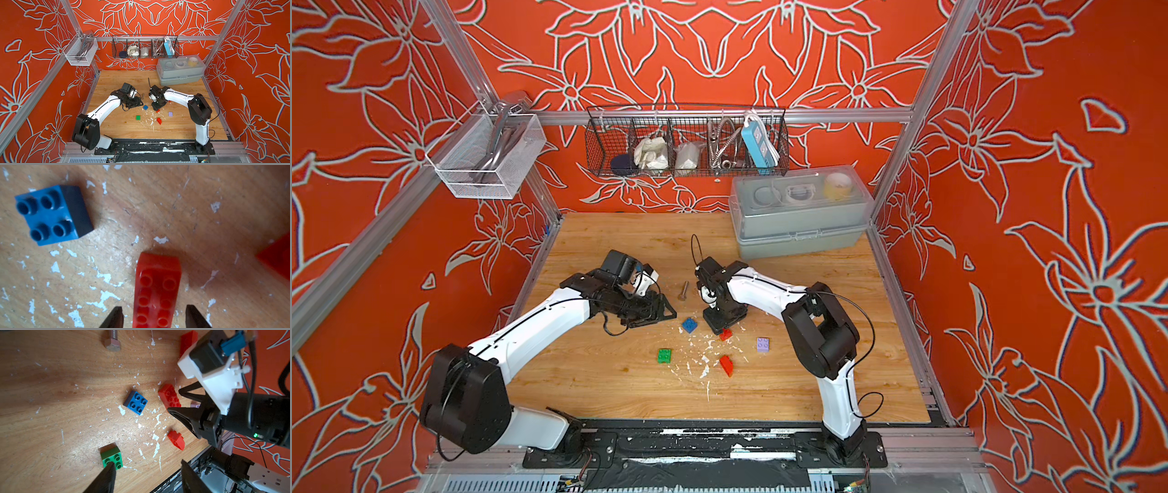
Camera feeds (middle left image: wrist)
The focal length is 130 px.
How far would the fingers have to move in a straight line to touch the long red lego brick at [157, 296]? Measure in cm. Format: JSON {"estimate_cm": 1.6}
